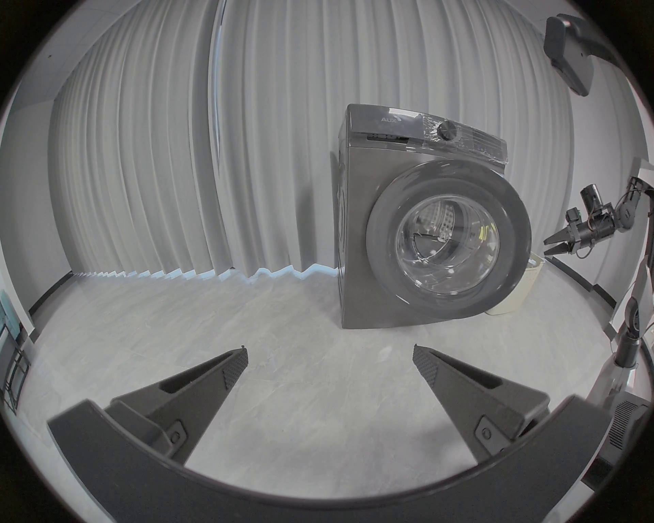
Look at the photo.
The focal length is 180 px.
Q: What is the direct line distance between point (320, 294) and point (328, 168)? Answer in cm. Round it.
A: 71
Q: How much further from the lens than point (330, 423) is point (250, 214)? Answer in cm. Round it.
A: 61
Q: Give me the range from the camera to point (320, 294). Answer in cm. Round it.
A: 101
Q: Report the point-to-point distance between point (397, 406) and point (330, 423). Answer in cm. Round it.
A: 23
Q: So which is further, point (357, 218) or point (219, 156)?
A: point (219, 156)
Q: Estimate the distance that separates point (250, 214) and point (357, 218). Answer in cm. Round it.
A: 79
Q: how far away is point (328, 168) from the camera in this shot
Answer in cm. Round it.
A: 90
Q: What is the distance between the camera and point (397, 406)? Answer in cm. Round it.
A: 46
